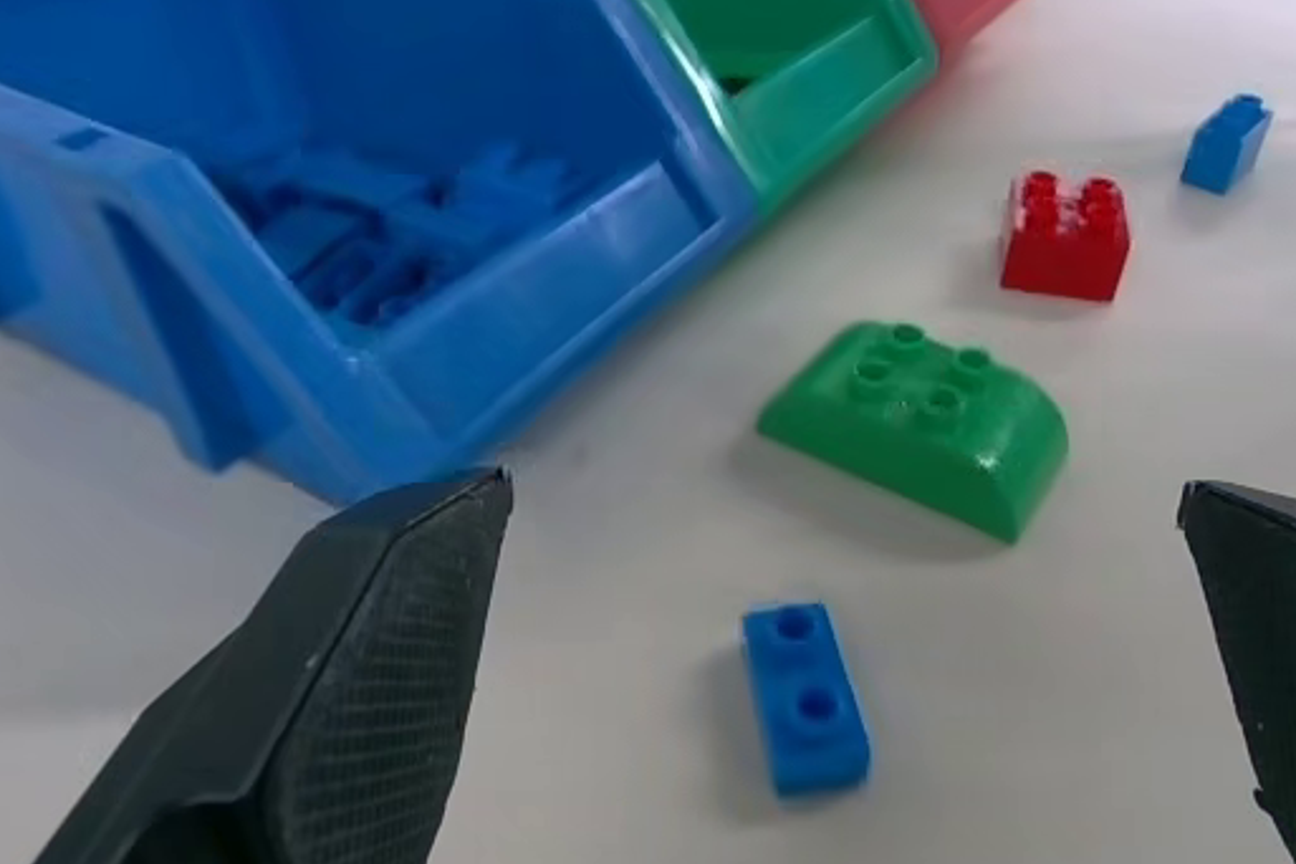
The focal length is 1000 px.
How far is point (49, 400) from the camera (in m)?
0.24
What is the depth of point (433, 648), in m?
0.08
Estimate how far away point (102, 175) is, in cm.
16.6
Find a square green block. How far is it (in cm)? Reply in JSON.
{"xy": [943, 428], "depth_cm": 21.2}
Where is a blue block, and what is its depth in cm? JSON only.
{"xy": [809, 713], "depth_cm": 17.5}
